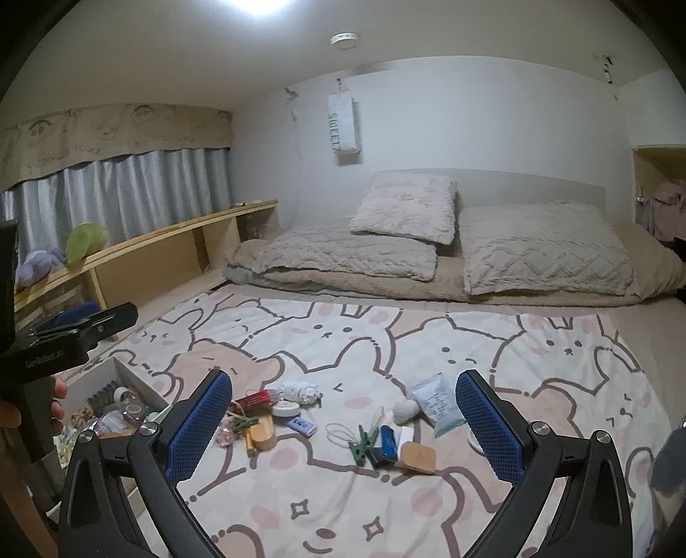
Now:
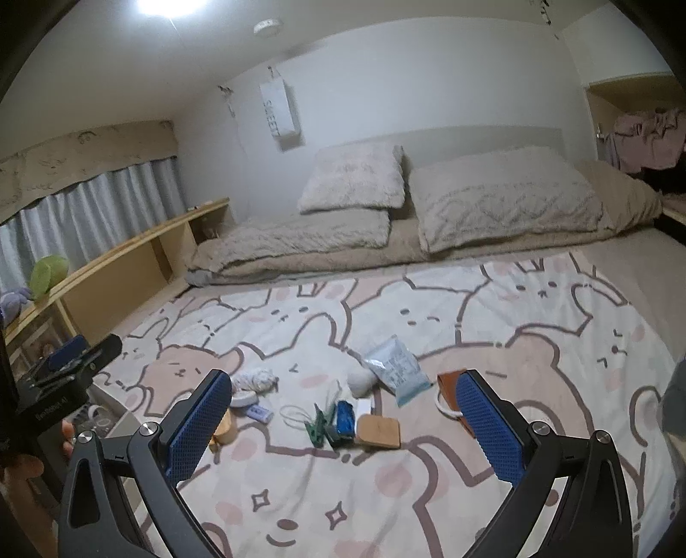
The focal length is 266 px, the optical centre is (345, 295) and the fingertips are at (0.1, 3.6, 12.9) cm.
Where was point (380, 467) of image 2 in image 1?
[416, 489]
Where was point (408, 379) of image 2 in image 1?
[448, 414]
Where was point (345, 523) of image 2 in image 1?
[381, 536]
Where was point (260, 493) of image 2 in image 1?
[300, 502]
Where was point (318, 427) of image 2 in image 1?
[363, 447]
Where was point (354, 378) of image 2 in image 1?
[400, 407]
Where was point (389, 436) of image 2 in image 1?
[427, 463]
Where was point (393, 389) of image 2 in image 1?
[433, 421]
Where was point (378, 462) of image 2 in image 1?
[415, 484]
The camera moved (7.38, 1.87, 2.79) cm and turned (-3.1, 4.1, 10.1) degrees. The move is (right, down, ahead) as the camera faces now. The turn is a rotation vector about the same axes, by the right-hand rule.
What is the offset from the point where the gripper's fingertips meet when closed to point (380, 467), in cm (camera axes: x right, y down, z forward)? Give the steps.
Same point in image 1: (416, 489)
Lens distortion: too large to triangulate
Estimated depth ≈ 26.5 cm
Right of the camera ≈ 4.1 cm
Down from the camera ≈ 20.2 cm
Offset = (right, down, depth) - fingertips = (4.1, 20.2, 26.5) - (0.1, 3.6, 12.9) = (4.0, 16.6, 13.6) cm
Would the fingertips close on that exact spot? no
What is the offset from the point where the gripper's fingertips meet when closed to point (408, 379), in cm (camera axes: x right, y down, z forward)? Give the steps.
Same point in image 1: (448, 414)
Lens distortion: too large to triangulate
Estimated depth ≈ 36.1 cm
Right of the camera ≈ 9.1 cm
Down from the camera ≈ 12.0 cm
Offset = (right, down, depth) - fingertips = (9.1, 12.0, 36.1) - (0.1, 3.6, 12.9) = (9.0, 8.4, 23.2) cm
Would the fingertips close on that exact spot? no
